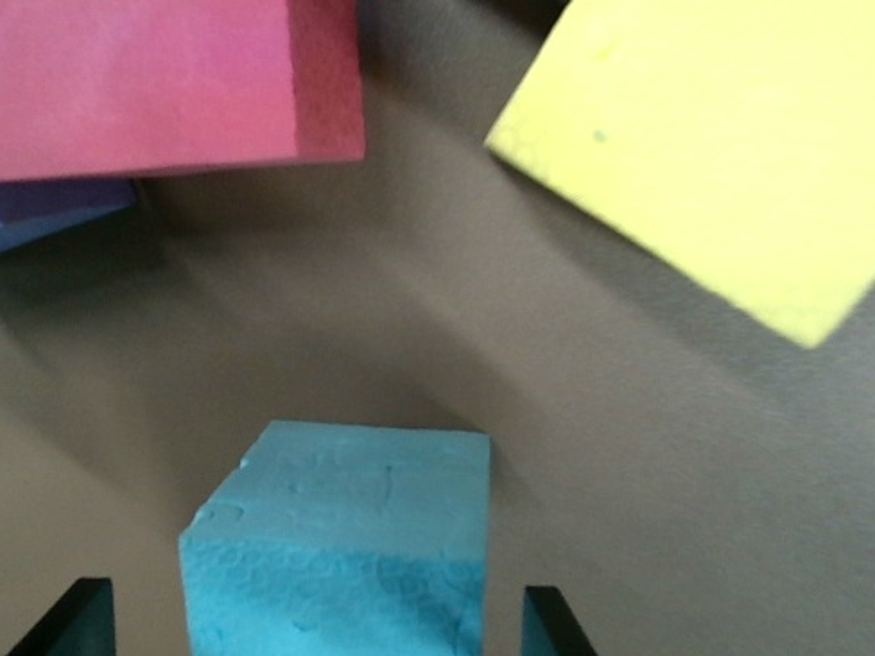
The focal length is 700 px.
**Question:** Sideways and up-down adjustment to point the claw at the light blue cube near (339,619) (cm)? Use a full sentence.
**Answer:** In the wrist camera view, aligning the jaws with the light blue cube near (339,619) takes a move of 0.6 cm to the right and 1.7 cm up.

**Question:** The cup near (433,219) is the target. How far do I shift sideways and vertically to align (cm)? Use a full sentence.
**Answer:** I'd need a view that shows the cup, and this one doesn't.

